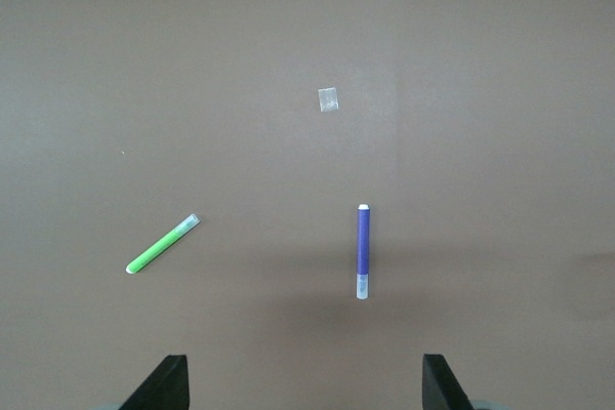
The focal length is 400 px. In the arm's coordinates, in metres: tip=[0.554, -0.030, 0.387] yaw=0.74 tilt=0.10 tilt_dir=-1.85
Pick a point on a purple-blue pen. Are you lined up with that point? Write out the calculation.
Purple-blue pen: at (363, 209)
Going straight down, the gripper lands at: (348, 218)
Error right in the image ≈ 0.021 m
Error up in the image ≈ 0.012 m
Image right, in the arm's axes = (cos(yaw), sin(yaw)) = (cos(0.74), sin(0.74)) = (0.738, 0.674)
Image up, in the arm's axes = (-sin(yaw), cos(yaw)) = (-0.674, 0.738)
Move = error right * image right + error up * image up = 0.021 * (0.738, 0.674) + 0.012 * (-0.674, 0.738) = (0.007, 0.023) m
New position = tip + move = (0.554, -0.030) + (0.007, 0.023) = (0.561, -0.007) m
Distance to move = sqrt(0.007^2 + 0.023^2) = 0.024 m
Lined up (within 0.02 m)? 0.024 >= 0.02, so no
